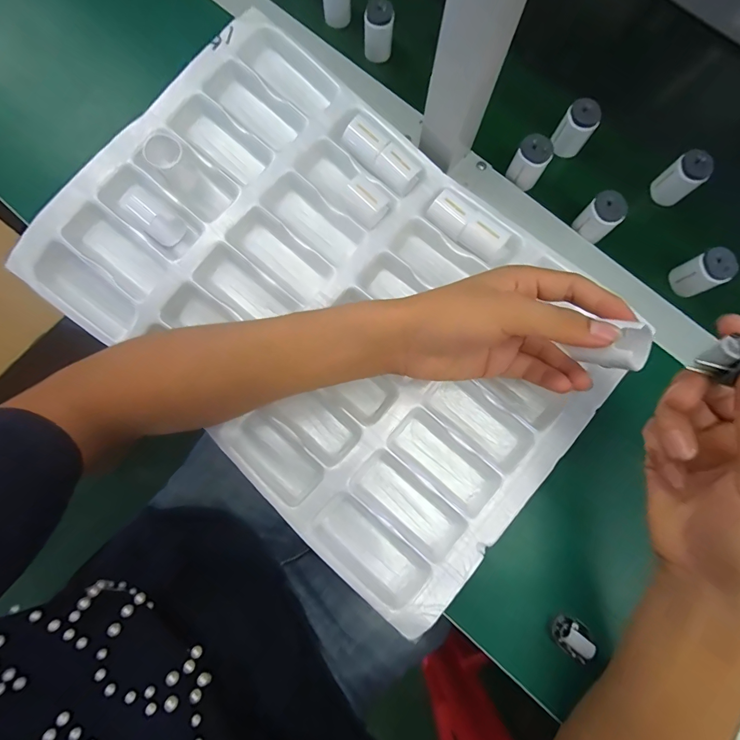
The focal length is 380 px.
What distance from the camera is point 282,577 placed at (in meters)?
0.403

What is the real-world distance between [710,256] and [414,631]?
15.16 inches

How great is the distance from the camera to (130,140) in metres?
0.328

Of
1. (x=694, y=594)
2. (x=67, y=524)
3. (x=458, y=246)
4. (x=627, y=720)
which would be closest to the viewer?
(x=694, y=594)

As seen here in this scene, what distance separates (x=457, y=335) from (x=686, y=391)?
121mm

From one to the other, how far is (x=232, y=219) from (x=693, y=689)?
17.51 inches

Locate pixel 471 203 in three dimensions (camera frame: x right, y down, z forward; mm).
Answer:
(89, -146, 337)

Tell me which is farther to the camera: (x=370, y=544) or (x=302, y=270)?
(x=302, y=270)

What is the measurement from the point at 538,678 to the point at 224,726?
0.242 metres

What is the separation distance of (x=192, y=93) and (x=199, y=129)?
27 mm

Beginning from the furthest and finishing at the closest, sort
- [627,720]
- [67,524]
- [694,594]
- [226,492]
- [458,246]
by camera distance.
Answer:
[67,524]
[226,492]
[458,246]
[627,720]
[694,594]

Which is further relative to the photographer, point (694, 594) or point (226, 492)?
point (226, 492)

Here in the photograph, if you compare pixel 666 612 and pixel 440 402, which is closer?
pixel 666 612

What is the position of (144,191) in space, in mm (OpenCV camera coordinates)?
(-199, -157, 337)

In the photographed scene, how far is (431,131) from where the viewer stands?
0.333 metres

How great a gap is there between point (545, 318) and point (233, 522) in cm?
37.0

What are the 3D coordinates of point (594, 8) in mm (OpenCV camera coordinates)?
(425, -684, 731)

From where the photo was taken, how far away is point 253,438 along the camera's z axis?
334 millimetres

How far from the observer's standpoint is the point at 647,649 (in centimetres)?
23.6

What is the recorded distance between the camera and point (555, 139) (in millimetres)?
380

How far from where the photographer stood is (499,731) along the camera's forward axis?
69.3cm

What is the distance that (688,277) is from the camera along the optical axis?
342 millimetres

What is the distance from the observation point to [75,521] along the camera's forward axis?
0.814 m
